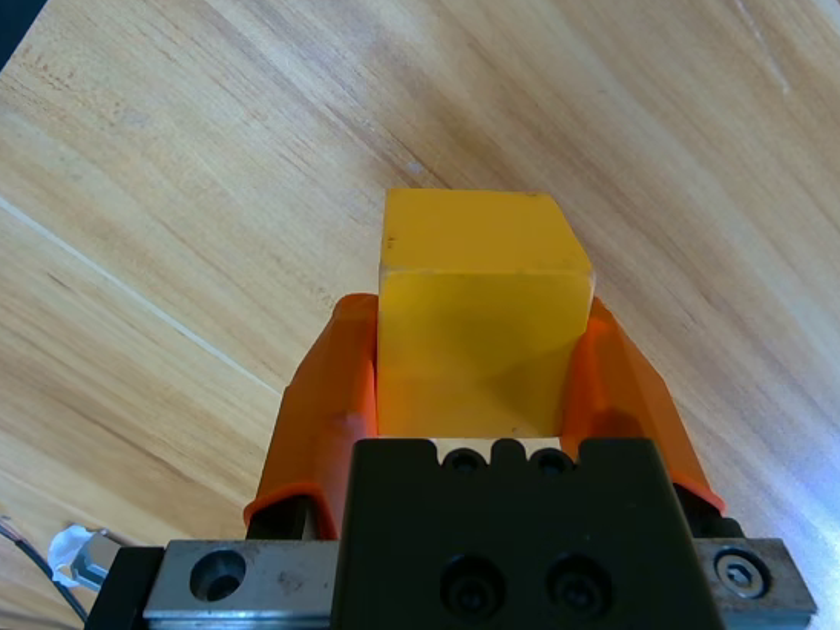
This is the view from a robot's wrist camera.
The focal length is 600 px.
Operator: Teleop here, how wide is the yellow cube so I can set the jaws?
Robot: 0.041 metres wide.
